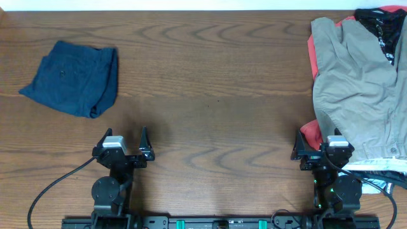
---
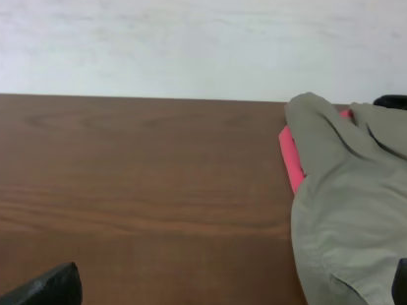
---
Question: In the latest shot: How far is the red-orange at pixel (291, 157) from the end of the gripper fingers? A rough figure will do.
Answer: 0.34 m

